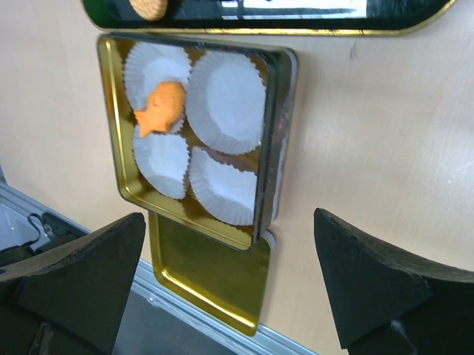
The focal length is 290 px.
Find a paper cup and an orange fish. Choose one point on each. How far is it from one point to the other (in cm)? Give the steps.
Paper cup: pixel (226, 95), depth: about 26.2 cm
Orange fish: pixel (165, 103), depth: about 27.6 cm
Difference in the image plane: about 5.8 cm
Depth difference = 27.6 - 26.2 = 1.4 cm
Straight-line distance = sqrt(difference in the image plane^2 + depth difference^2) = sqrt(5.8^2 + 1.4^2) = 6.0 cm
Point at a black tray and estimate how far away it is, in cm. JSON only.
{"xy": [215, 16], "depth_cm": 24.2}
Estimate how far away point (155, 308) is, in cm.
51.5
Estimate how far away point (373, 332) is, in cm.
8.4
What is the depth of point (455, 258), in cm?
22.7
